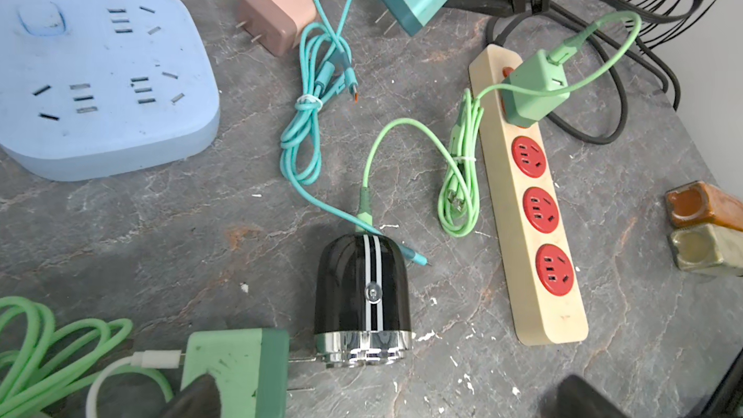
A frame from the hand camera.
Q1. Between the green charger at (244,357) and the beige power strip, which is at greater depth?
A1. The more distant is the beige power strip.

Q2. 70 mm of clearance, enough for the beige power strip? (Y/N)
A2. Y

Q3. How far should the jaws open to grab the shaver?
A3. 54 mm wide.

